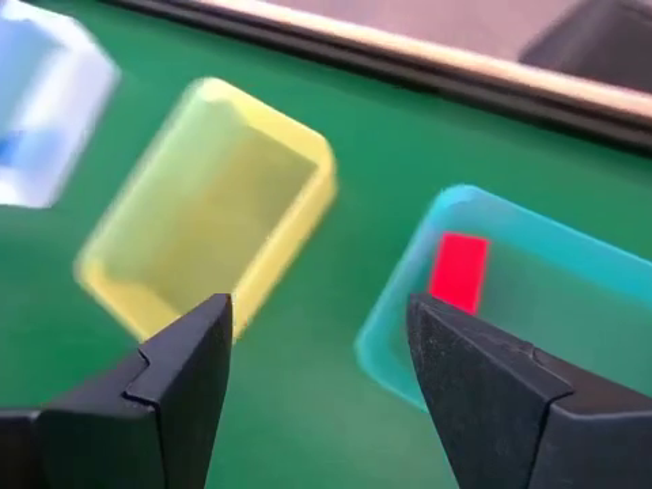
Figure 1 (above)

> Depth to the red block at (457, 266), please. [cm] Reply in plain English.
The distance between the lens and the red block at (457, 266) is 30.5 centimeters.
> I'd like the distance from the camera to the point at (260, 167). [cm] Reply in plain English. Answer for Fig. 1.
The distance between the lens and the point at (260, 167) is 39.9 centimeters.
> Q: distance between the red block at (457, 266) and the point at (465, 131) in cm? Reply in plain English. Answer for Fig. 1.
Between the red block at (457, 266) and the point at (465, 131), the distance is 12.4 centimeters.
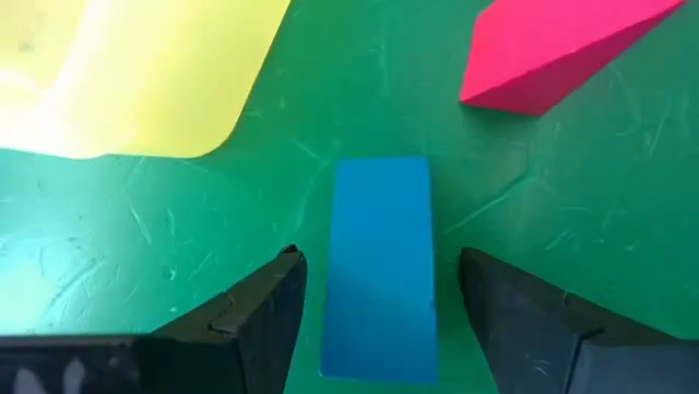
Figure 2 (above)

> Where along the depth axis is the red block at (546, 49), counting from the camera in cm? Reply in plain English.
The distance from the camera to the red block at (546, 49) is 7.5 centimeters.
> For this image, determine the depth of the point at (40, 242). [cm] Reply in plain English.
The point at (40, 242) has a depth from the camera of 13.5 centimeters.
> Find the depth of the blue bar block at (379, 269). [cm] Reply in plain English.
In camera coordinates, the blue bar block at (379, 269) has a depth of 9.3 centimeters.
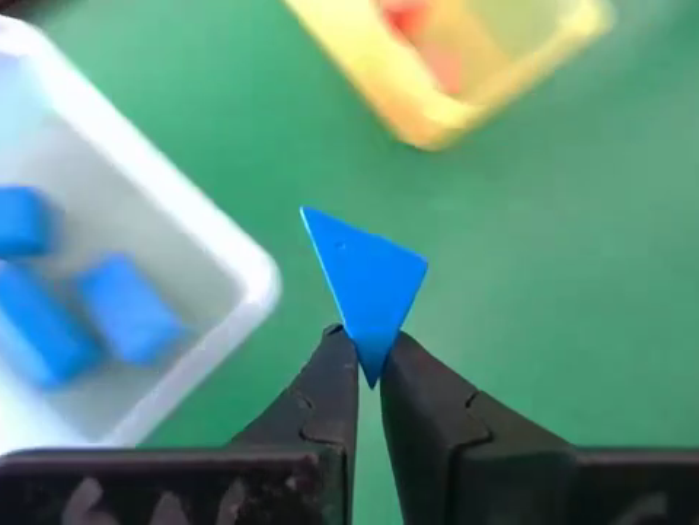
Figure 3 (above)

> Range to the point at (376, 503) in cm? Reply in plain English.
From the viewpoint of this photo, the point at (376, 503) is 24.1 centimeters away.
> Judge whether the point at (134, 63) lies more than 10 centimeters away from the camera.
yes
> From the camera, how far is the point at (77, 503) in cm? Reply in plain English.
The estimated depth of the point at (77, 503) from the camera is 3.5 centimeters.
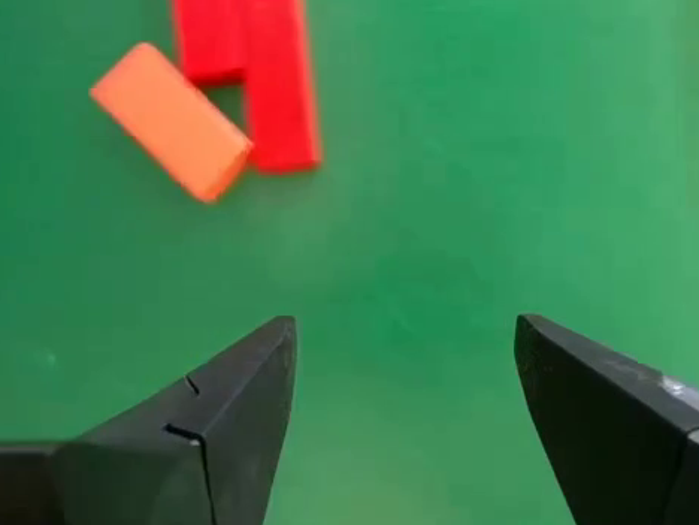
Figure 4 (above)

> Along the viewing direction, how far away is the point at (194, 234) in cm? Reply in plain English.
The camera sees the point at (194, 234) at a depth of 22.7 centimeters.
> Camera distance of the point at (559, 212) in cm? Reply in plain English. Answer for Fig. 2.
The depth of the point at (559, 212) is 10.3 centimeters.
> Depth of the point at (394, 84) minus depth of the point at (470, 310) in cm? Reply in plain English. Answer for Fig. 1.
Subtracting the depth of the point at (470, 310) from that of the point at (394, 84) gives 8.0 centimeters.
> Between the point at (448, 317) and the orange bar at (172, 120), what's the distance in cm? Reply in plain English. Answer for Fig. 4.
Measured in 3D, the distance from the point at (448, 317) to the orange bar at (172, 120) is 15.0 centimeters.
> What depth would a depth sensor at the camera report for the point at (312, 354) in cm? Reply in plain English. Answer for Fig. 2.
The point at (312, 354) lies at roughly 11.5 centimeters from the camera.
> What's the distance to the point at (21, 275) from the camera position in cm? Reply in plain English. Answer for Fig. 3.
The camera's distance to the point at (21, 275) comes out to 21.9 centimeters.
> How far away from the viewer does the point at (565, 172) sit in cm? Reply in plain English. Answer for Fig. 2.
The range from the camera to the point at (565, 172) is 10.3 centimeters.
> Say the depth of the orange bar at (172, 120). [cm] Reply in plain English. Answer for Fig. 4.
The orange bar at (172, 120) lies at roughly 21.0 centimeters from the camera.
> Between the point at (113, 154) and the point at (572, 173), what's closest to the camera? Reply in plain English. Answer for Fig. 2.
Of the point at (572, 173) and the point at (113, 154), the one nearer the lens is the point at (572, 173).
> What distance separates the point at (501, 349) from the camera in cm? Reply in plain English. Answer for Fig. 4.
From the lens, the point at (501, 349) is about 22.0 centimeters away.
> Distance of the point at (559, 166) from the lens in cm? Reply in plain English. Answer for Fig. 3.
The distance between the lens and the point at (559, 166) is 32.3 centimeters.
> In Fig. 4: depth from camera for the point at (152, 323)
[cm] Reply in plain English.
The camera is separated from the point at (152, 323) by 22.6 centimeters.
